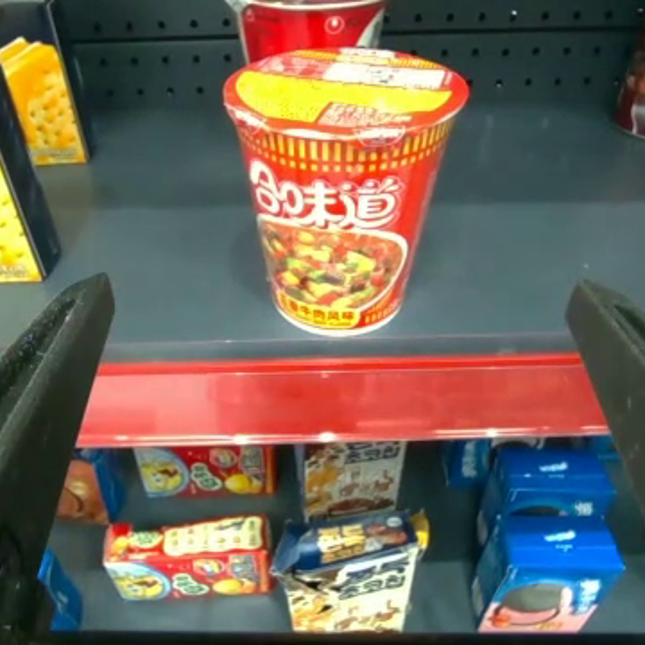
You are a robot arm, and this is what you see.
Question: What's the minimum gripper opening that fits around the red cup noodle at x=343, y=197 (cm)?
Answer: 7.1

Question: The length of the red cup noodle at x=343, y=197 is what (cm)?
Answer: 11.2

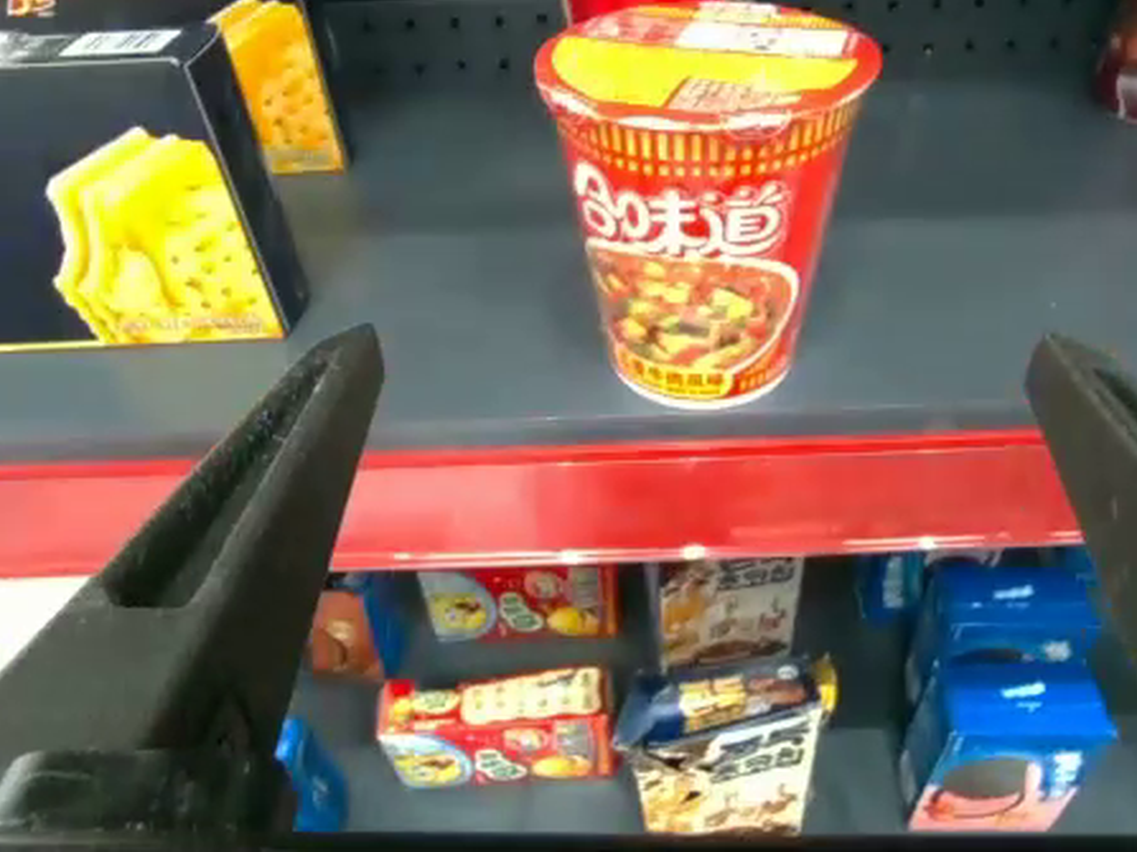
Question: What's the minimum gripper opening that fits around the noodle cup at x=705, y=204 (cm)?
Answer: 7.2

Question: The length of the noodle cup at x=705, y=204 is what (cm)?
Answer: 11.1

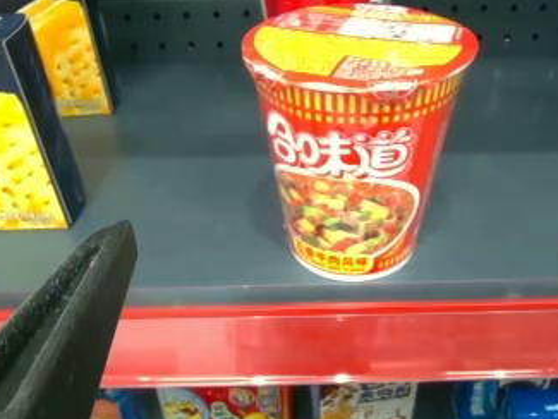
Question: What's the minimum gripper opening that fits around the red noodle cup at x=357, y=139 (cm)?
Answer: 7.1

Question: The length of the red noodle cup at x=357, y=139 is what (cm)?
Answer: 10.9

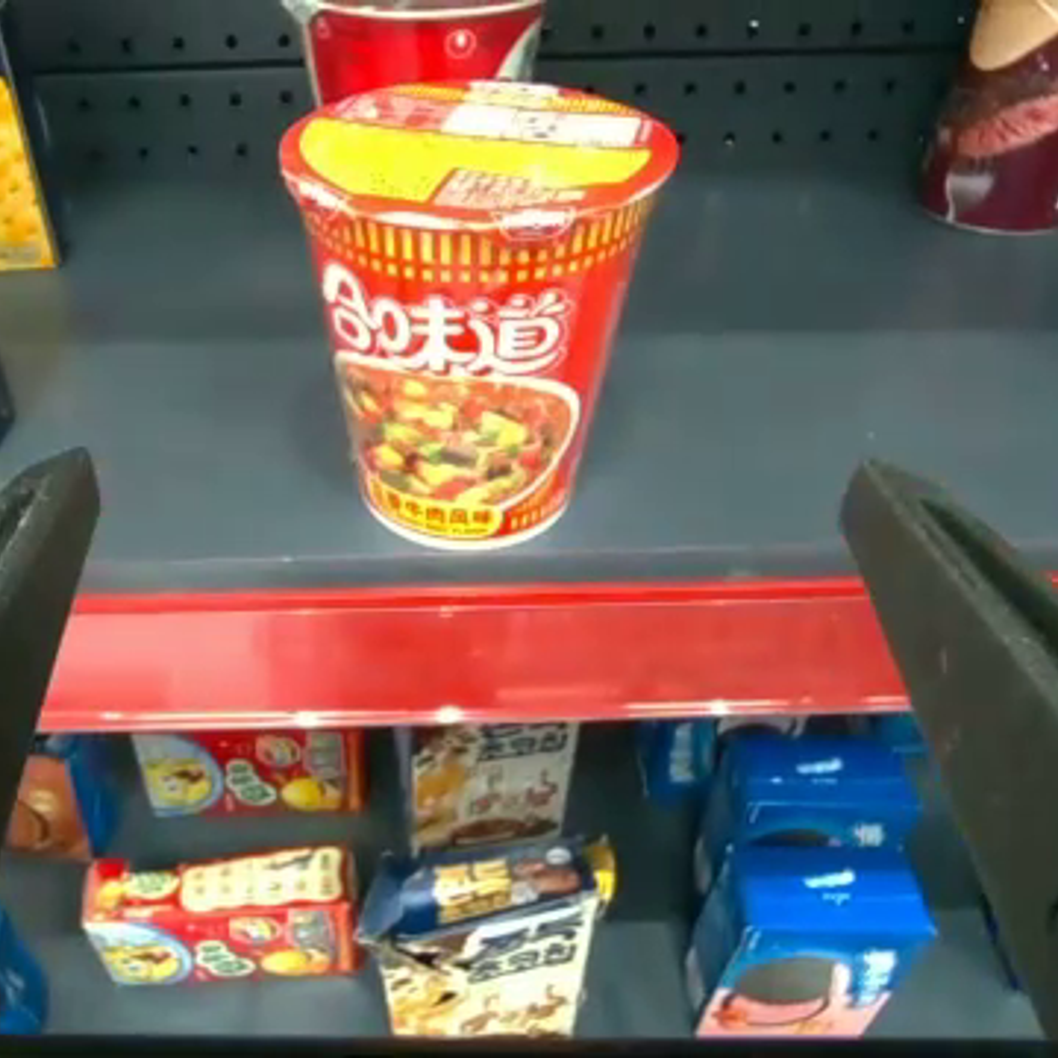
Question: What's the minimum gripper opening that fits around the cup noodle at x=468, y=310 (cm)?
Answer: 7.1

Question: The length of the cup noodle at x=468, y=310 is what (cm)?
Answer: 10.8

